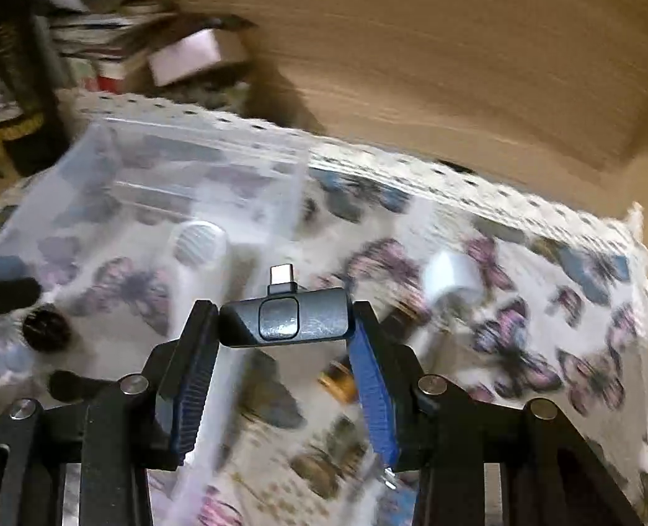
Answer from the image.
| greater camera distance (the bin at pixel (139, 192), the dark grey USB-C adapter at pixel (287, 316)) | The bin |
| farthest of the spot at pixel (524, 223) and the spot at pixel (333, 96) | The spot at pixel (333, 96) |
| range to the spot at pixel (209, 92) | 0.317m |
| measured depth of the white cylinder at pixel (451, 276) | 0.238m |
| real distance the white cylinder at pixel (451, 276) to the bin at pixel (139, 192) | 0.251m |
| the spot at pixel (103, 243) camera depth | 0.255m |
